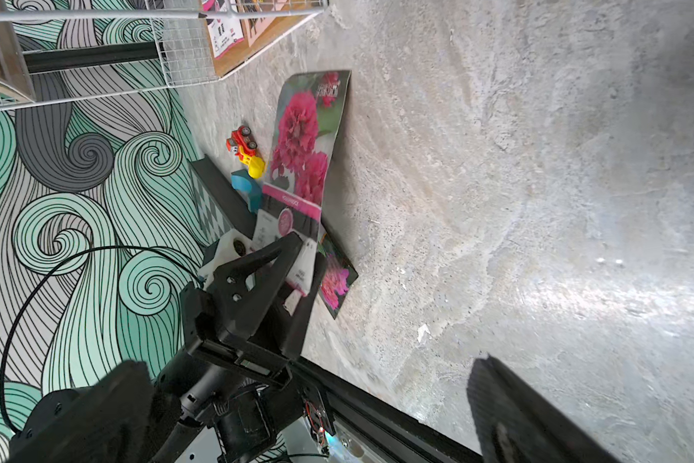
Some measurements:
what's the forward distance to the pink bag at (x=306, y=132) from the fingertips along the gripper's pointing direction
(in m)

About 0.234 m.

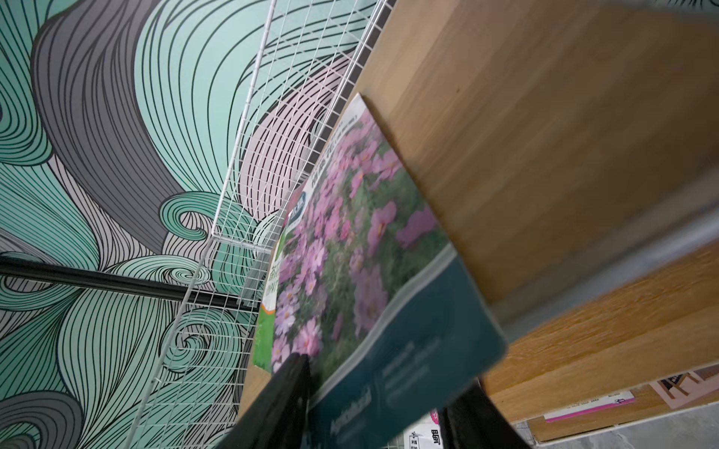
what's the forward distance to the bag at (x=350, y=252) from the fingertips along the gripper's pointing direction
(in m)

About 0.026 m.

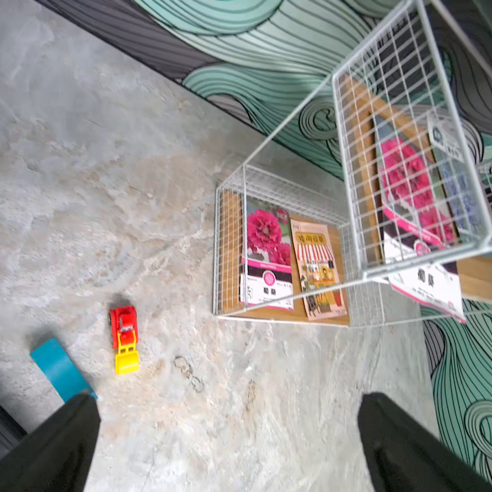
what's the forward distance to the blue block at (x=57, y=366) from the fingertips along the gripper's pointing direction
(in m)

About 0.142 m.

